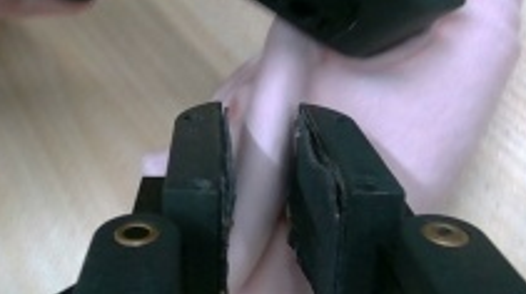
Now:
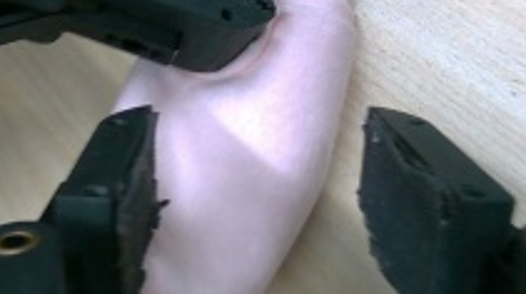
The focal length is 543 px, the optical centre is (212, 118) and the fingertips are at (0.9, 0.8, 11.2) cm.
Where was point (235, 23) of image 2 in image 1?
[430, 2]
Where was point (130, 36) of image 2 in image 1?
out of view
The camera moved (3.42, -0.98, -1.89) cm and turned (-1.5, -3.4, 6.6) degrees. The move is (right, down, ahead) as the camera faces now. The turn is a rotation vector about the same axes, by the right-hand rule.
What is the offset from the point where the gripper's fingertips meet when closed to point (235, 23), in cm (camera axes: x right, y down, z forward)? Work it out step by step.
Same point in image 1: (430, 2)
Lens distortion: small
Corrected for the turn = (430, 2) rotated by (1.5, 3.4, -6.6) degrees = (454, -43)
Disparity in x = 454 - 235 = 219 px
Pixels from centre = 454 - 212 = 242 px
Depth = (focal length · move right - pixels from centre · move ahead) / disparity = (543 · 3.42 - 242 · (-1.89)) / 219 = (1857.06 - (-457.38)) / 219 = 2314.44 / 219 = 10.6 cm
Right of the camera = (x - centre x) · depth / focal length = (235 - 212) · 10.6 / 543 = 0.4 cm
Down from the camera = (y - centre y) · depth / focal length = (23 - 118) · 10.6 / 543 = -1.9 cm
Offset = (right, down, depth) - fingertips = (0.4, -1.9, 10.6) - (0.9, 0.8, 11.2) = (-0.5, -2.7, -0.6) cm
Would closing now pinch that exact spot? no
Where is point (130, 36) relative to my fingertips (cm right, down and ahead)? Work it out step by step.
Same point in image 1: out of view, so can't triangulate
Depth by eye ≈ 11.5 cm
Right of the camera = (x - centre x) · depth / focal length = (130 - 212) · 11.5 / 543 = -1.7 cm
Down from the camera = (y - centre y) · depth / focal length = (36 - 118) · 11.5 / 543 = -1.7 cm
Offset = (right, down, depth) - fingertips = (-1.7, -1.7, 11.5) - (0.9, 0.8, 11.2) = (-2.6, -2.5, 0.3) cm
Would closing now pinch that exact spot? no
